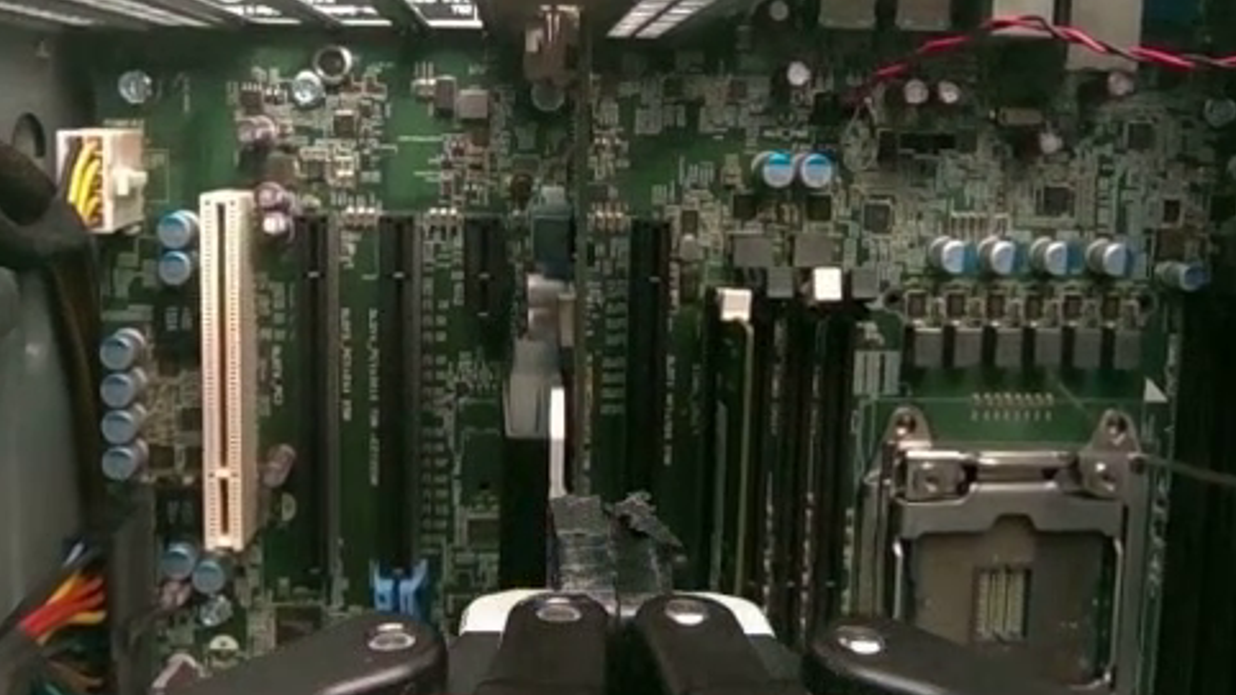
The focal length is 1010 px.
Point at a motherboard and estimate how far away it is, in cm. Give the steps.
Location: (760, 283)
Opposite edges: (112, 329), (1179, 346)
Apparent size = sqrt((1179 - 112)^2 + (346 - 329)^2) = 1067 px
True size ≈ 27.1 cm
Depth = focal length * true size / apparent size = 1010 * 27.1 / 1067 = 25.7 cm
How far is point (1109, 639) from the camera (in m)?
0.264
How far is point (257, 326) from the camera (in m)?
0.250
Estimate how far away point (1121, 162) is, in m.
0.255
